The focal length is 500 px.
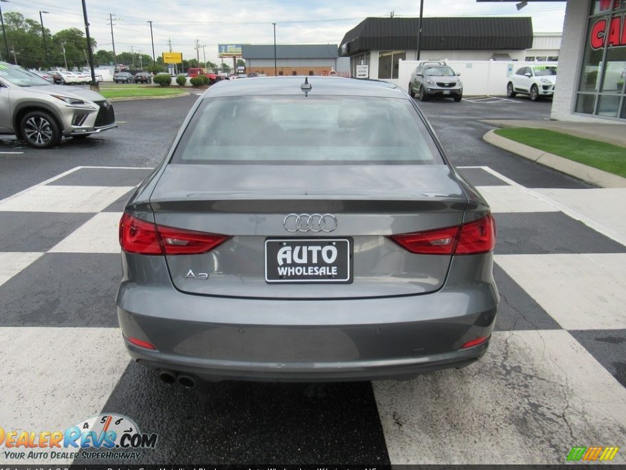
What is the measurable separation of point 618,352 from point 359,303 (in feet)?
6.80

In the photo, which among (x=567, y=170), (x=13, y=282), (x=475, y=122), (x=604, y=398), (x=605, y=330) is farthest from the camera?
(x=475, y=122)

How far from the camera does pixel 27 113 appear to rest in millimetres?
10064

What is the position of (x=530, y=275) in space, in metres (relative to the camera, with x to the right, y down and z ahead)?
(1.89, 0.35, 4.36)

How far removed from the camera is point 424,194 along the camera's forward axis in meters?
2.21

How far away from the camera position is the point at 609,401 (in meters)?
2.69

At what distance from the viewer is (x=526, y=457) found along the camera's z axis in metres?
2.30

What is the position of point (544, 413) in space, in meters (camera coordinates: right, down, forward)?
(1.19, 0.92, 2.60)

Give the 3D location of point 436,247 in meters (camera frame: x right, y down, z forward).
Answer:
(0.54, 0.06, 2.19)

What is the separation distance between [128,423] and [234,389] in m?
0.58

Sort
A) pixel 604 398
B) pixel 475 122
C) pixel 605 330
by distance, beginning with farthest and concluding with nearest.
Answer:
pixel 475 122
pixel 605 330
pixel 604 398

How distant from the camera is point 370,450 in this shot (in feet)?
7.69

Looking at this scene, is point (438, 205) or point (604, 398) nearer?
point (438, 205)

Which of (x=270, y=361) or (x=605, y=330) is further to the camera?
(x=605, y=330)

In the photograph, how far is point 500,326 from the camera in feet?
11.5

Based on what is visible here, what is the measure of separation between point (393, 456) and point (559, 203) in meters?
5.19

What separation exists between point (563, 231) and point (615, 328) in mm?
2201

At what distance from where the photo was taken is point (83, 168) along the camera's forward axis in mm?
8429

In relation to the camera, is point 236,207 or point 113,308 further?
point 113,308

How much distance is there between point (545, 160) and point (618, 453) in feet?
24.8

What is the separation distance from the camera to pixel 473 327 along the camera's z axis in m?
2.20

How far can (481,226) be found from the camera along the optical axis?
2.28 metres

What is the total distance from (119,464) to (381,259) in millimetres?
1499
